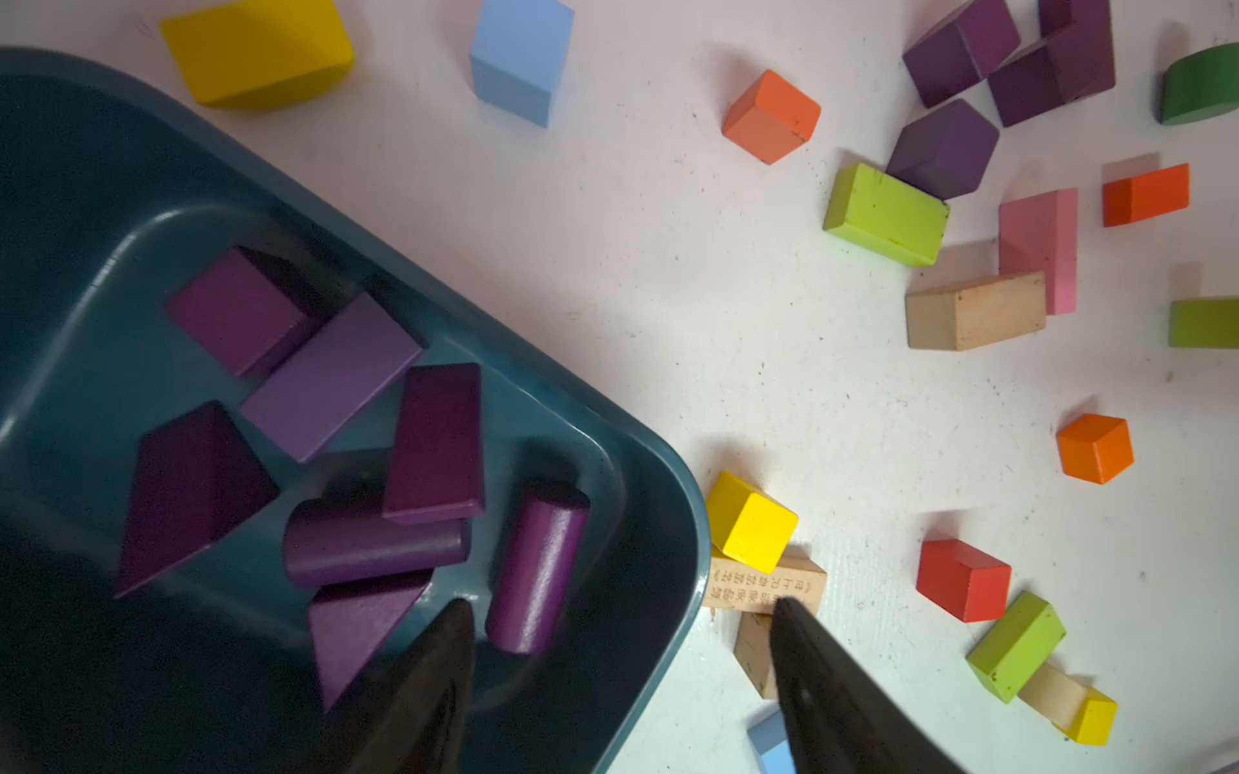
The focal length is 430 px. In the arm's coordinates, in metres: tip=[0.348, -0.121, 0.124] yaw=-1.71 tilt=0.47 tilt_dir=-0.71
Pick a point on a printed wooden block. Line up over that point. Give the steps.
Printed wooden block: pixel (763, 585)
Where the gripper would land: (565, 487)
Gap right in the picture ≈ 0.098 m
Gap up in the picture ≈ -0.057 m
Picture right, in the arm's axes = (cos(yaw), sin(yaw)) = (cos(-1.71), sin(-1.71)) = (-0.139, -0.990)
Picture up, in the arm's axes = (-sin(yaw), cos(yaw)) = (0.990, -0.139)
Move = gap right · picture right + gap up · picture up = 0.098 · (-0.139, -0.990) + (-0.057) · (0.990, -0.139) = (-0.070, -0.089) m
New position = tip + move = (0.348, -0.121) + (-0.070, -0.089) = (0.278, -0.210) m
Length of the move = √((-0.070)² + (-0.089)²) = 0.113 m
Lined up before moving (within 0.02 m)? 0.113 ≥ 0.02, so no
